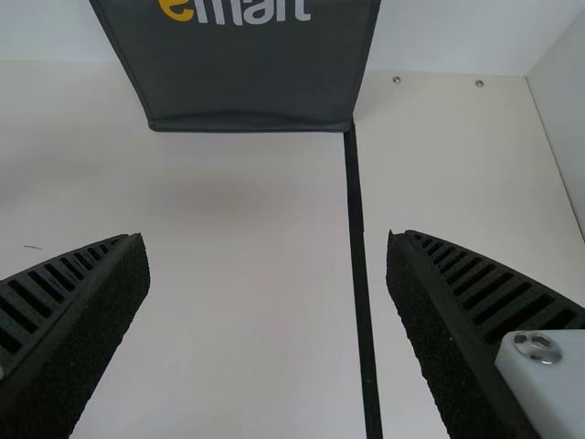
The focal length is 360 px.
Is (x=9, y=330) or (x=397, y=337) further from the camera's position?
(x=397, y=337)

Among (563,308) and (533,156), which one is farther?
(533,156)

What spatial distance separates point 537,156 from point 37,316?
64.2cm

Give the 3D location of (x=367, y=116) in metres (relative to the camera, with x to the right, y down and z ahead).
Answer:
(0.116, -0.159, 0.555)

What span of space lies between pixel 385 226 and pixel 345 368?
0.612 ft

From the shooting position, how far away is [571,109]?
20.27 inches

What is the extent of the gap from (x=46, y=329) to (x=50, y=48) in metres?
0.651

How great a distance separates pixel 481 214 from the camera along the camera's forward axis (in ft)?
1.618

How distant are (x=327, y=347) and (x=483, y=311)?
357 millimetres

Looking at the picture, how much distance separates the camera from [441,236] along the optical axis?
1.564 feet

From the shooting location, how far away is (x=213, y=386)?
1.271 ft

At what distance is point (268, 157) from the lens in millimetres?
514

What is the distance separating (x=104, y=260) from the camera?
9.7 centimetres

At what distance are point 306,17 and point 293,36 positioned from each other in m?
0.025

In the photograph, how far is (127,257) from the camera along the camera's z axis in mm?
102

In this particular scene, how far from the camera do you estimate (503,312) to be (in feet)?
0.245

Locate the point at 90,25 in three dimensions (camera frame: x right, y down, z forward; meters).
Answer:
(-0.298, -0.285, 0.521)

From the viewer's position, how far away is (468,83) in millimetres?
597

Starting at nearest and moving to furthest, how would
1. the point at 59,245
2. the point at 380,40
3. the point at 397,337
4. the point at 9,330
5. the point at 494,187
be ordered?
the point at 9,330, the point at 397,337, the point at 59,245, the point at 494,187, the point at 380,40

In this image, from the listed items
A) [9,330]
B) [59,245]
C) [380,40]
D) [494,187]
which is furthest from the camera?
[380,40]

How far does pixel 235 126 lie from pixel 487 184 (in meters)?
0.373

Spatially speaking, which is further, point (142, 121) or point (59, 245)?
point (142, 121)

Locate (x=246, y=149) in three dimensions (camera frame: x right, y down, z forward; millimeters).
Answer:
(-68, -100, 518)
